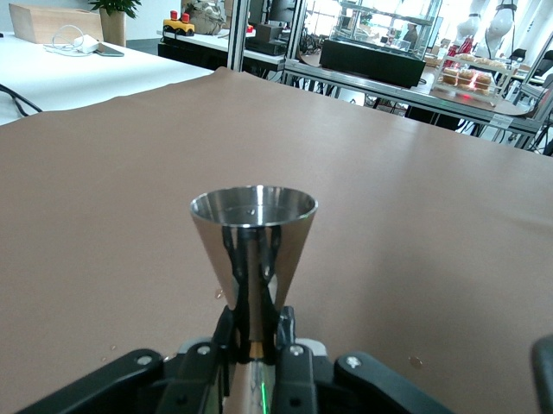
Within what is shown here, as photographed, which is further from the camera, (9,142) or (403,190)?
(403,190)

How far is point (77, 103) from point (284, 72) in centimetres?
118.6

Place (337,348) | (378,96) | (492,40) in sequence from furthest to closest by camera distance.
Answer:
(492,40) > (378,96) > (337,348)

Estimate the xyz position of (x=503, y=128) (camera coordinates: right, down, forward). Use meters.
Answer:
(1.009, -0.372, 1.493)

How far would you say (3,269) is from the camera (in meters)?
0.285

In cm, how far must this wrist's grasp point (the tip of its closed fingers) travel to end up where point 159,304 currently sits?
15.2

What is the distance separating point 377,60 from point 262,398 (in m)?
1.688

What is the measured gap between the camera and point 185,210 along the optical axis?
1.339 feet

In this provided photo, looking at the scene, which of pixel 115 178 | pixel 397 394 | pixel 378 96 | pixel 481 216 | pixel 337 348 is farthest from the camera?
pixel 378 96

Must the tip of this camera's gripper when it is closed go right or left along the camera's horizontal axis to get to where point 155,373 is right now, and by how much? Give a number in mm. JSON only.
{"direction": "left", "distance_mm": 30}

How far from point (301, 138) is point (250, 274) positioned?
61.5cm

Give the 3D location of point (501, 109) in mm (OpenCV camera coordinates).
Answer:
(1043, -473, 1557)

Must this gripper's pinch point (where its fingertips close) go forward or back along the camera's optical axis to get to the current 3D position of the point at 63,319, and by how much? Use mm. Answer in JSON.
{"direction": "forward", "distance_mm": 92}

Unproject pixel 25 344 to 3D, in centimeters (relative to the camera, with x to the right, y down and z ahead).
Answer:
(-17.9, 9.5, 23.5)

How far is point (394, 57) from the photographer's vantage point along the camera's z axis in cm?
153.6

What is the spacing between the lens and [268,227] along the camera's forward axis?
102 mm

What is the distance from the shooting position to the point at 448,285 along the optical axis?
0.378 metres

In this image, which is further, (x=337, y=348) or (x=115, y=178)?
(x=115, y=178)

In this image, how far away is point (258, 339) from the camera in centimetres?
13.1

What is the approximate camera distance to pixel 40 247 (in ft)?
1.029

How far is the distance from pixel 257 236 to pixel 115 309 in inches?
8.80

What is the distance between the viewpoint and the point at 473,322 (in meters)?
0.336

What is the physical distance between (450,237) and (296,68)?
4.485 feet

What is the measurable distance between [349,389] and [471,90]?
6.397 ft

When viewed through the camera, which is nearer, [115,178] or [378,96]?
[115,178]

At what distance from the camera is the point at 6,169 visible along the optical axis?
16.16 inches

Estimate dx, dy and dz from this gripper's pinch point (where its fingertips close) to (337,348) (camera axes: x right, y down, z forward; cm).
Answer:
(5.9, 5.4, 11.6)
